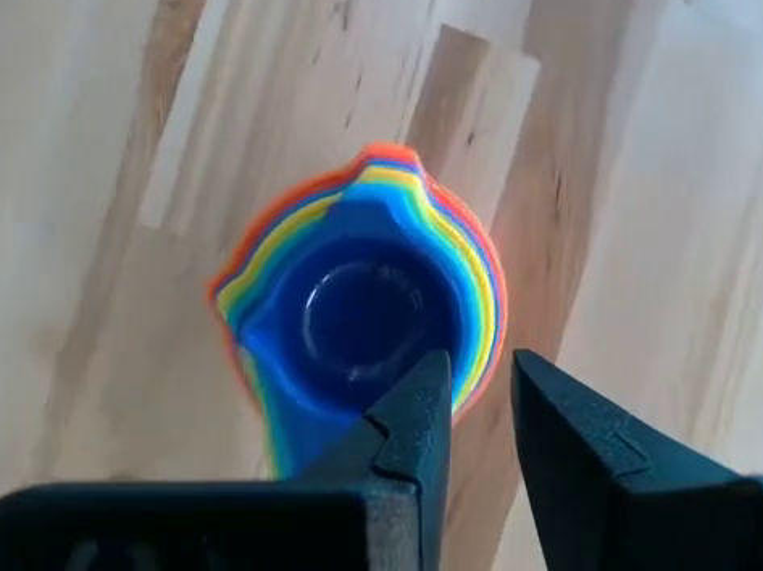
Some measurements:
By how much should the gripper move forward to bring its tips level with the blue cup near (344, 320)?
roughly 40 millimetres

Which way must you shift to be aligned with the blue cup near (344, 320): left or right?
left

